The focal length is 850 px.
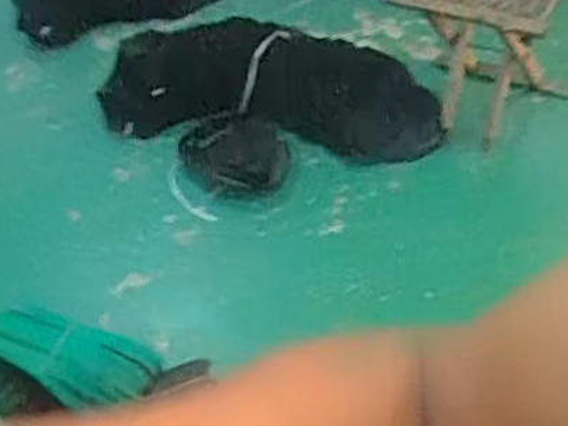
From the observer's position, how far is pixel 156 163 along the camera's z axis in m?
1.511

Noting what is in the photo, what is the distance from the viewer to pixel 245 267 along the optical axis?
4.560 ft

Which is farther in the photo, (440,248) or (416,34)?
(416,34)

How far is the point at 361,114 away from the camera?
1.553 metres

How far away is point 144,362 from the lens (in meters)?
1.151

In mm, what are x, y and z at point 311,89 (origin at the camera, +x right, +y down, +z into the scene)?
(50, -224, 1543)

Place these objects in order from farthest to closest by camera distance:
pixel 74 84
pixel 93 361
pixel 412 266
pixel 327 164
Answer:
pixel 74 84, pixel 327 164, pixel 412 266, pixel 93 361

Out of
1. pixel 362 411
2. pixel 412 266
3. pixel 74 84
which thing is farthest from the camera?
pixel 74 84

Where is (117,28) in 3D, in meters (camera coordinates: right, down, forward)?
(-0.344, -0.381, 1.762)

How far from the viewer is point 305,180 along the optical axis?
150.1cm

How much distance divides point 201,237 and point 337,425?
114.0cm

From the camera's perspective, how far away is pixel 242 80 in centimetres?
154.1

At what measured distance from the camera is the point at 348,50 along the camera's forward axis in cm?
152.5

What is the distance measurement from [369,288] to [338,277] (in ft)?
0.179

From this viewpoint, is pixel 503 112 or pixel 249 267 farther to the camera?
pixel 503 112

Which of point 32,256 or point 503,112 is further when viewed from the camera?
point 503,112

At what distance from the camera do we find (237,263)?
1391 millimetres

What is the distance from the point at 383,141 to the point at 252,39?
1.007 feet

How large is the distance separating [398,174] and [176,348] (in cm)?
48.7

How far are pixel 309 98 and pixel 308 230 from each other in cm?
27.4

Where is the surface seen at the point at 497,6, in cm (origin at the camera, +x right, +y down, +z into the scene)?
(34.5, -33.4, 136.1)

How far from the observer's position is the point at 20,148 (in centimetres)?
157.4
